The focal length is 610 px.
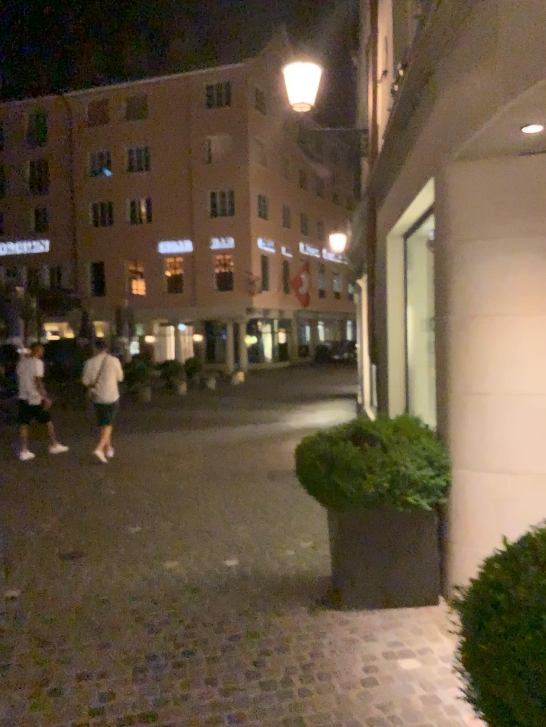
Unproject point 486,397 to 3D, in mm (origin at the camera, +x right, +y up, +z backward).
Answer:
(1264, -248, -3615)

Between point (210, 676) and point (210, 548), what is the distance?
1858 mm

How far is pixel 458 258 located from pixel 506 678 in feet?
8.80

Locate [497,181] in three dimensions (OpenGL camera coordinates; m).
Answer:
(1.30, 1.00, -3.54)

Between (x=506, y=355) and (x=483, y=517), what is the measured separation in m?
0.97

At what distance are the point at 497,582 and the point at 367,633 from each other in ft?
6.98

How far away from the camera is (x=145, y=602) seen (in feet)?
12.9

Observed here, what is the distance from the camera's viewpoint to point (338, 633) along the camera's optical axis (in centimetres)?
338

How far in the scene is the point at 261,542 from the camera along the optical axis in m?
4.96

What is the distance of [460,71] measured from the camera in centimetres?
315

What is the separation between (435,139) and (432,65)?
0.44m

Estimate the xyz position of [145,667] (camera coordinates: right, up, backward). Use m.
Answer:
(-0.65, -1.60, -3.15)

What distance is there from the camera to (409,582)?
373cm

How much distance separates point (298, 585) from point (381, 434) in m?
1.19

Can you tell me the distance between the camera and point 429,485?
12.1 feet

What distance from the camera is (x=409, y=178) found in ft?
14.8

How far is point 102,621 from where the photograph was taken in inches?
145

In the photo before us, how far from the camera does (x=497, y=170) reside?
3529mm
